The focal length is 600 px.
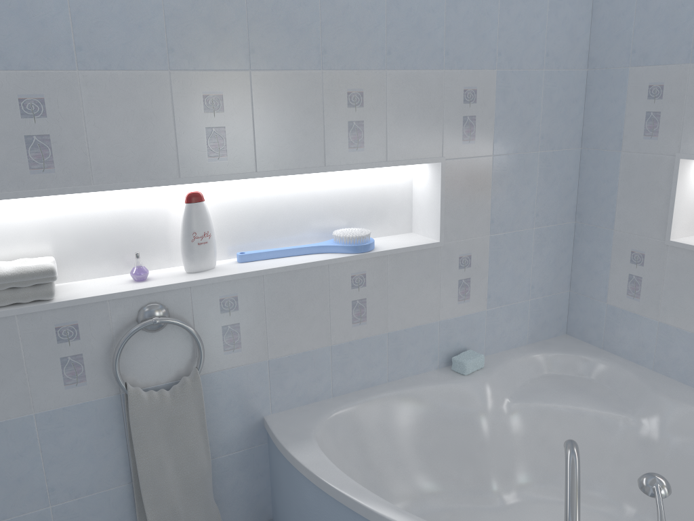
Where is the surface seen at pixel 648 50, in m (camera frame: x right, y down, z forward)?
(1.16, -0.81, 2.32)

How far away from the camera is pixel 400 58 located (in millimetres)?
2149

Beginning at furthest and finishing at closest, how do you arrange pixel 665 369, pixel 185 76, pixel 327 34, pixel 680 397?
pixel 665 369
pixel 680 397
pixel 327 34
pixel 185 76

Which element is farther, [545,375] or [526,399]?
[545,375]

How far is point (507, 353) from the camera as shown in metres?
2.71

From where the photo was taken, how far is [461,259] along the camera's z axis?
8.18ft

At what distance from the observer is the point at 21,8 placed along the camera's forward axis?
1.59 metres

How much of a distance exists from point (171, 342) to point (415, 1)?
4.76ft

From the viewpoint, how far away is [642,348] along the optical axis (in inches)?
100

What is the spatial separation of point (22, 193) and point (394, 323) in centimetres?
139

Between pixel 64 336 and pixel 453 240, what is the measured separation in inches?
57.7

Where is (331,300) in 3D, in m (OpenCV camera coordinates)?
(-0.06, 0.15, 2.24)

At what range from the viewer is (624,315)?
2594 mm

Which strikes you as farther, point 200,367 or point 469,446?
point 469,446

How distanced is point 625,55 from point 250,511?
7.61 ft

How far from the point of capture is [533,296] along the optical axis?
274 centimetres

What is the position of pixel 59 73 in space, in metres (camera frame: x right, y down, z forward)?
(-0.80, -0.52, 1.67)

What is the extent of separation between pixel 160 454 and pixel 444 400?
3.61ft

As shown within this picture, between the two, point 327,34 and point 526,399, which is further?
point 526,399

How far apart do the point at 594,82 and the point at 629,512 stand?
173 cm

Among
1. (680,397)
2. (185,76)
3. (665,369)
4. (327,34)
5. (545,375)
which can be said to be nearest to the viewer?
(185,76)

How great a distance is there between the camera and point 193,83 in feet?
6.03

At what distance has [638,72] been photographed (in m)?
2.38
